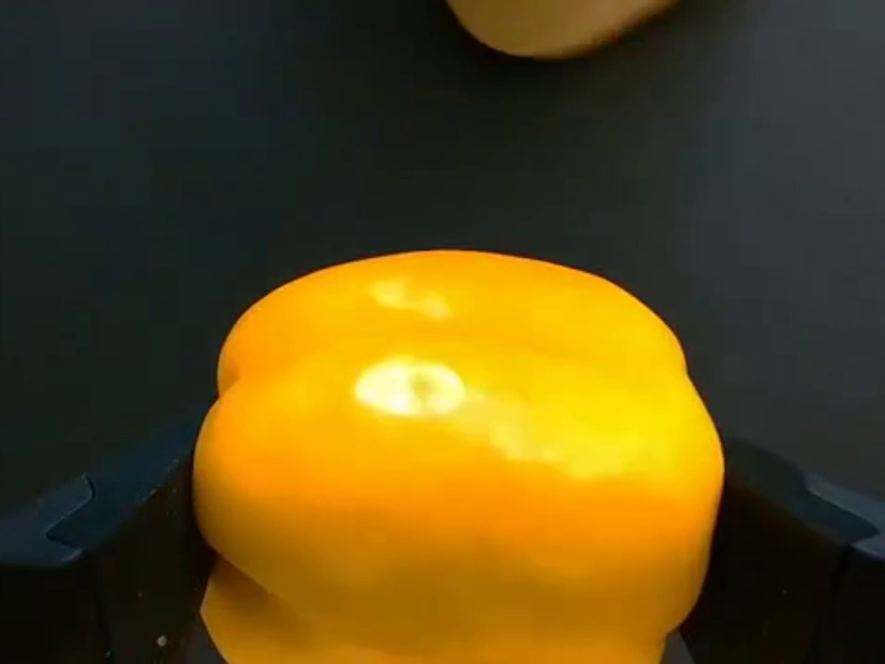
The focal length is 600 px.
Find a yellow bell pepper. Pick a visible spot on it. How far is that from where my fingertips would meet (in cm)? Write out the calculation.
Where the fingertips would meet: at (442, 435), depth ≈ 10.9 cm
Yellow bell pepper: at (456, 476), depth ≈ 6.8 cm
Forward = object depth - fingertip depth = 6.8 - 10.9 = -4.1 cm
Right of the fingertips ≈ -0.2 cm
Down from the fingertips ≈ -0.2 cm
Total distance = √(forward² + right² + down²) = √((-4.1)² + (-0.2)² + (-0.2)²) = 4.1 cm
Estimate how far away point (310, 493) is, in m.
0.070
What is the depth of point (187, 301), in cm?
22.5
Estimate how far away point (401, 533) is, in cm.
6.9
